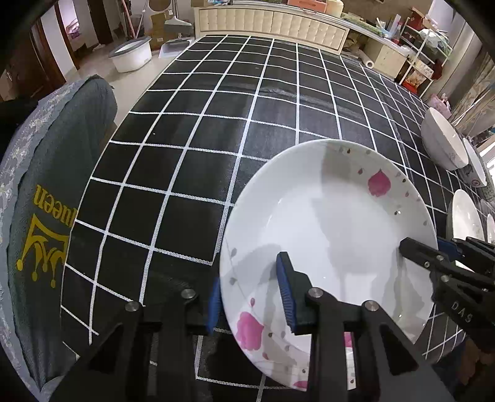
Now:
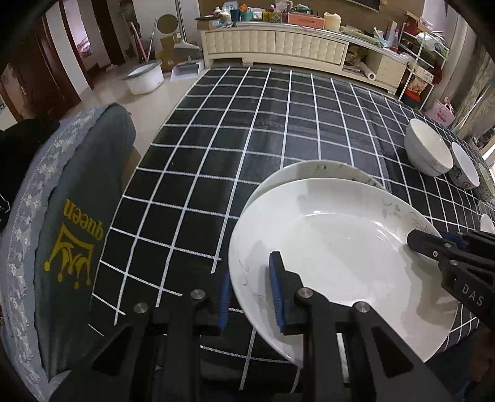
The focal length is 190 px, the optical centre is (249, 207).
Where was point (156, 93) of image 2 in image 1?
[142, 70]
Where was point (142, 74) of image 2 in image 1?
[129, 50]
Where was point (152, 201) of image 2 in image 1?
[126, 183]
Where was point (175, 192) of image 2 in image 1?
[156, 171]
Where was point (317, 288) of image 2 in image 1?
hidden
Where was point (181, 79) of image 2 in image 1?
[169, 55]
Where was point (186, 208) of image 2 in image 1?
[170, 192]
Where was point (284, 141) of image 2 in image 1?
[298, 112]
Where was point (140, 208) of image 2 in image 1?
[111, 194]
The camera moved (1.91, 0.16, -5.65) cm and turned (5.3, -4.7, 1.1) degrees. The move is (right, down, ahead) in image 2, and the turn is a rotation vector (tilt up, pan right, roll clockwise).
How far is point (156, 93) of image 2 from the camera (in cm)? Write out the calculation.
Match in image 1: (142, 70)
Lens distortion: too large to triangulate
Depth by eye ≈ 109.9 cm
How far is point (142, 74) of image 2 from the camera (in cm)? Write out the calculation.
Match in image 1: (129, 50)
Lens distortion: too large to triangulate
Depth by eye ≈ 93.5 cm
